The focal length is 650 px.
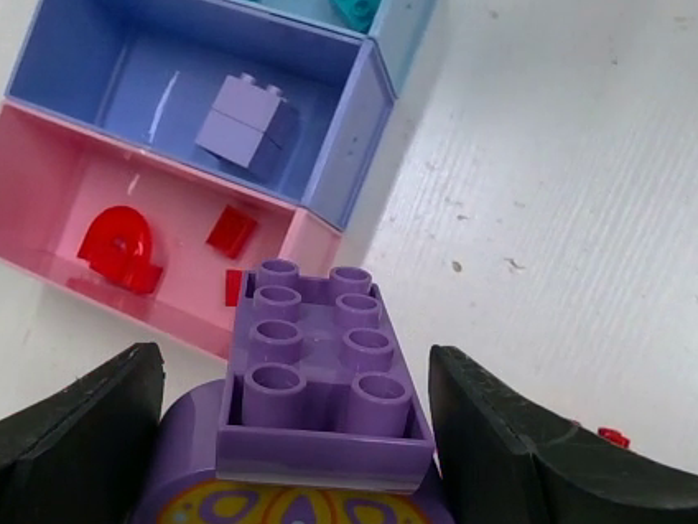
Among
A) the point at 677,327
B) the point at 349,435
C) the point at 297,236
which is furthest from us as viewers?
the point at 677,327

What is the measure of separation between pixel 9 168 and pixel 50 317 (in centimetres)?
9.4

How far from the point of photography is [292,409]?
0.092 m

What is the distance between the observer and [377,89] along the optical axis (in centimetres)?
30.1

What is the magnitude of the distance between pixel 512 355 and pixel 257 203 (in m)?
0.145

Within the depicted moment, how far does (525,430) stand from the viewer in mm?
93

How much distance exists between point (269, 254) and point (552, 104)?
16.1cm

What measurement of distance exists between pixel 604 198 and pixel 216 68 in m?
0.215

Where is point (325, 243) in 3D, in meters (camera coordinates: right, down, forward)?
(-0.012, -0.009, 0.310)

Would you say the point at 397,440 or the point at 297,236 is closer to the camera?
the point at 397,440

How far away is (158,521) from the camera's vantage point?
0.104m

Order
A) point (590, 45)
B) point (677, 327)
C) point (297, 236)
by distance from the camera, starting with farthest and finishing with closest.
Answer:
point (590, 45) → point (677, 327) → point (297, 236)

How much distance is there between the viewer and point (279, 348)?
0.104m

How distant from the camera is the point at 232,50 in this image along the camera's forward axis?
34.9 centimetres

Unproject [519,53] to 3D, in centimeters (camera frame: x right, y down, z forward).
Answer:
(8.5, -10.4, 33.0)

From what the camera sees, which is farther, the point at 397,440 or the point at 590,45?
the point at 590,45

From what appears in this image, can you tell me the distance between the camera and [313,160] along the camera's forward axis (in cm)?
34.3

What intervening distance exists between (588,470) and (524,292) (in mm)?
247

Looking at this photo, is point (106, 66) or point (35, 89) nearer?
point (35, 89)

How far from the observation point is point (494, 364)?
316 mm

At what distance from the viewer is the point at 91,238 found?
0.350m

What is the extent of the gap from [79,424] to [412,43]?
27.9 centimetres

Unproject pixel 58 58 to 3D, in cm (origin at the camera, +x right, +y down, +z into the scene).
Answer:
(-14.9, -10.4, 32.5)
